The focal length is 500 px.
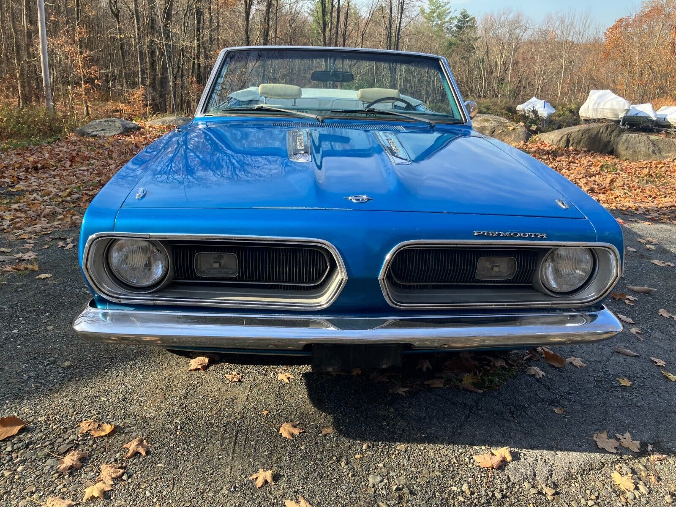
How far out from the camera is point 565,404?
2.40 metres

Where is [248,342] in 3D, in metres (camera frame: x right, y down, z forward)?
(-0.31, 0.30, 1.72)

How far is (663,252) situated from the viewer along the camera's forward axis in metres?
4.82

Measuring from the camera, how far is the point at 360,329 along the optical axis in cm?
173

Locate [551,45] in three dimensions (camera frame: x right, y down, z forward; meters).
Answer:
(14.21, -13.85, 33.41)

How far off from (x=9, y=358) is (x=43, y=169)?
579 centimetres

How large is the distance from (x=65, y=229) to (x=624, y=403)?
479 centimetres

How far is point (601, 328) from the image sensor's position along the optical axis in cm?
188

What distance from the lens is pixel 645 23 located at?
26.2 meters

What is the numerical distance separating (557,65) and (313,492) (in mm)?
37326

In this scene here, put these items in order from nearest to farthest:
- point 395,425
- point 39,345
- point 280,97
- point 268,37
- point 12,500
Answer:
point 12,500 < point 395,425 < point 39,345 < point 280,97 < point 268,37

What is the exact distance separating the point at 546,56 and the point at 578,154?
2599 cm

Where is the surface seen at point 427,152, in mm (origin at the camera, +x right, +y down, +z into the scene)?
(428, -483, 2400)

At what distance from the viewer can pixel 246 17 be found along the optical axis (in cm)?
1881

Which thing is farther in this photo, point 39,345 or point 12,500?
point 39,345

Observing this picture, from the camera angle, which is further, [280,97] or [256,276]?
[280,97]

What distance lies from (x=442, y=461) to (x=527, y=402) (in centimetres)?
65

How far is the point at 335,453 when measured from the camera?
6.64 ft

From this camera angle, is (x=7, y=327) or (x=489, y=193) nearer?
(x=489, y=193)

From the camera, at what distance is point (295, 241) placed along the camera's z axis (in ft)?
5.54

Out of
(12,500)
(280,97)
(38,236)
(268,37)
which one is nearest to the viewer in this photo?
(12,500)

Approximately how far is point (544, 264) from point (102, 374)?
2.11 m

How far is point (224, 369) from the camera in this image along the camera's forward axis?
2.58m
